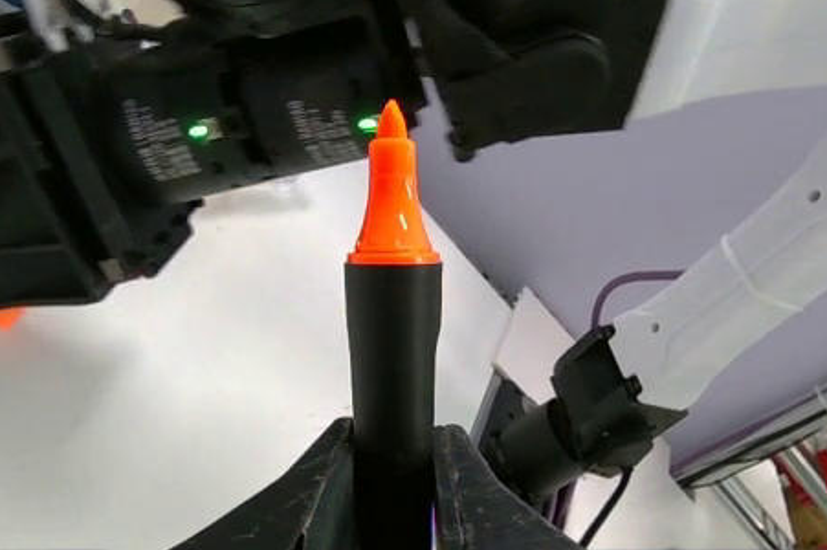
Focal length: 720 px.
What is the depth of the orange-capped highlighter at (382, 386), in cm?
12.4
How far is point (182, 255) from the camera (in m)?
0.439
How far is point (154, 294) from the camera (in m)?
0.406
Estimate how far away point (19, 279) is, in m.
0.289
